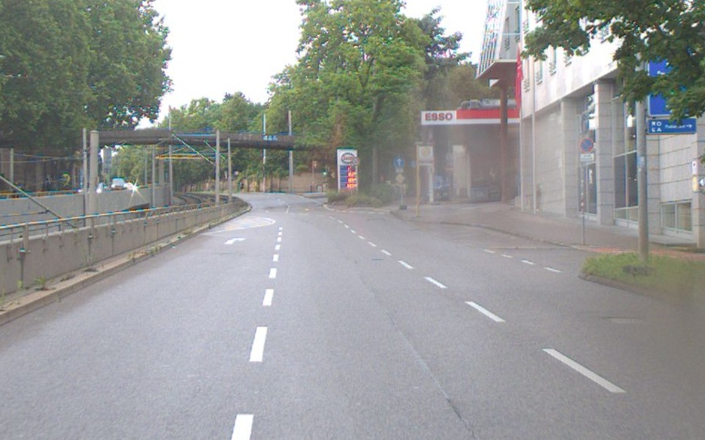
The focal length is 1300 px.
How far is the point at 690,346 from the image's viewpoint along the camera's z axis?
1317 centimetres

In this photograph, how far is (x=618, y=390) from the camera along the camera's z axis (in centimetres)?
1027

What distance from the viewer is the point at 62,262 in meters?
22.1

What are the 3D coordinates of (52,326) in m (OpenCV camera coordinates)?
(-3.31, 1.12, 14.46)

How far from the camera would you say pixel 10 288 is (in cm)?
1794

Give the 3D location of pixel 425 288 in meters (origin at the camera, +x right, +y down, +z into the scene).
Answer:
(1.15, 1.03, 20.60)

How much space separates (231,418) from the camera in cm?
892

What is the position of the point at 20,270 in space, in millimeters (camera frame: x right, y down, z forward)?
(-4748, 693, 18720)

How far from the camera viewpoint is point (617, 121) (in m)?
50.2

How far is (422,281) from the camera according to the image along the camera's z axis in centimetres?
2251

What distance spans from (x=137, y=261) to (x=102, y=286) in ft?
24.5

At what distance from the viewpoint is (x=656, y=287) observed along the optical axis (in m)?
20.2

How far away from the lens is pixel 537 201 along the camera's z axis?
64.8 meters

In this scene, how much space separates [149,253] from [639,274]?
1305 cm
